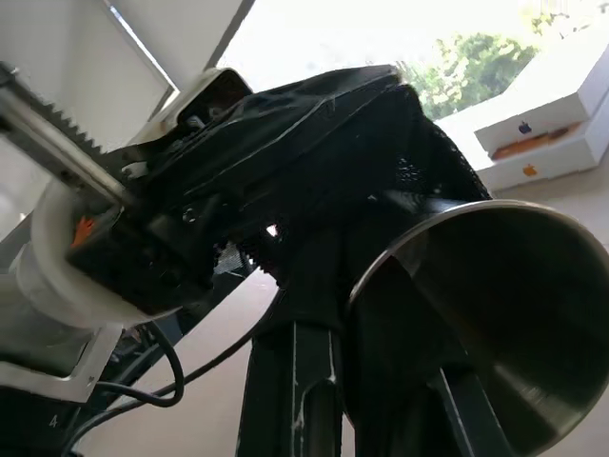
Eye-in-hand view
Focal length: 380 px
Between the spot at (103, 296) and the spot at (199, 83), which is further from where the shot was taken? Comparing how far the spot at (199, 83) and the spot at (103, 296) are from the camera, the farther is the spot at (199, 83).
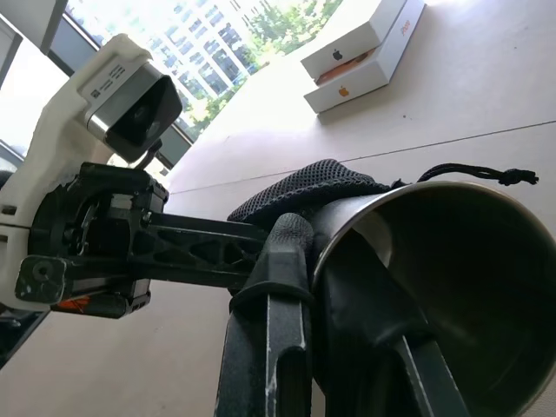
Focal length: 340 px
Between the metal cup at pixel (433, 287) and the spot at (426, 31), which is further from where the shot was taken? Comparing how far the spot at (426, 31) and the metal cup at pixel (433, 287) are from the camera, the farther is the spot at (426, 31).
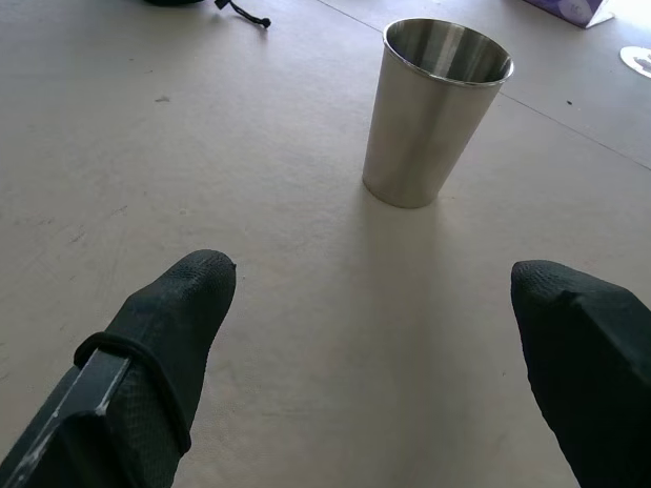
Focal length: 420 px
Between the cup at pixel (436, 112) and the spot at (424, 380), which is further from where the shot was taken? Comparing how far the spot at (424, 380) and the cup at pixel (436, 112) are from the camera, the farther is the cup at pixel (436, 112).
